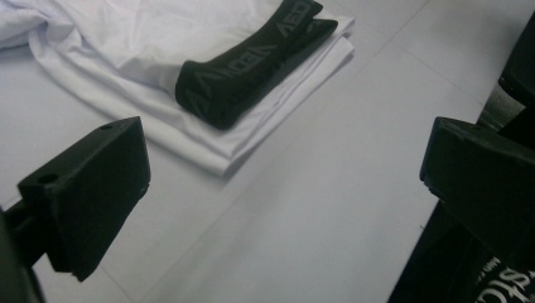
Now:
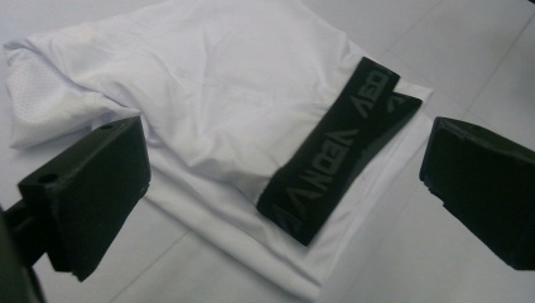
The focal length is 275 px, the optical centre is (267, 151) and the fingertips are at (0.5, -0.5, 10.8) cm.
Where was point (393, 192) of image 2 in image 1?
[311, 100]
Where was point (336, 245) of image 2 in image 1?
[250, 133]
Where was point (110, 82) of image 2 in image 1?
[45, 0]
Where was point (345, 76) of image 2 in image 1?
[273, 7]
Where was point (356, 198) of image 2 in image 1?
[274, 101]
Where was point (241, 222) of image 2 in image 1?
[162, 113]
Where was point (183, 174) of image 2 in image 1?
[114, 78]
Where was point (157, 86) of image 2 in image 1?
[92, 7]
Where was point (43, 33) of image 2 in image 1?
out of view
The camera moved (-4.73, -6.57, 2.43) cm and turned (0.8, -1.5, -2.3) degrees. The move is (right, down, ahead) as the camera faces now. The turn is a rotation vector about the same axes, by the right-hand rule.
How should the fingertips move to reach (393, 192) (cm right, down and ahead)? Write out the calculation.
Match in image 1: (311, 100)
Lens distortion: small
Corrected for the turn = (311, 100) rotated by (-0.8, 1.5, 2.3) degrees = (320, 106)
Parallax in y = 106 - 192 = -86 px
Pixels from centre = 106 - 151 = -45 px
Depth = (focal length · move down - pixels from centre · move ahead) / parallax = (275 · (-6.57) - (-45) · 2.43) / (-86) = (-1806.75 - (-109.35)) / (-86) = -1697.4 / (-86) = 19.7 cm
Right of the camera = (x - centre x) · depth / focal length = (393 - 267) · 19.7 / 275 = 9.0 cm
Down from the camera = (y - centre y) · depth / focal length = (192 - 151) · 19.7 / 275 = 2.9 cm
Offset = (right, down, depth) - fingertips = (9.0, 2.9, 19.7) - (0.5, -0.5, 10.8) = (8.5, 3.4, 8.9) cm
If I closed now, would that point be between the fingertips? no
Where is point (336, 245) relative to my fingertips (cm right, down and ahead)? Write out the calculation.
Match in image 1: (250, 133)
Lens distortion: small
Corrected for the turn = (250, 133) rotated by (-0.8, 1.5, 2.3) degrees = (258, 136)
Parallax in y = 136 - 245 = -109 px
Pixels from centre = 136 - 151 = -15 px
Depth = (focal length · move down - pixels from centre · move ahead) / parallax = (275 · (-6.57) - (-15) · 2.43) / (-109) = (-1806.75 - (-36.45)) / (-109) = -1770.3 / (-109) = 16.2 cm
Right of the camera = (x - centre x) · depth / focal length = (336 - 267) · 16.2 / 275 = 4.1 cm
Down from the camera = (y - centre y) · depth / focal length = (245 - 151) · 16.2 / 275 = 5.5 cm
Offset = (right, down, depth) - fingertips = (4.1, 5.5, 16.2) - (0.5, -0.5, 10.8) = (3.6, 6.0, 5.4) cm
If I closed now, would that point be between the fingertips? no
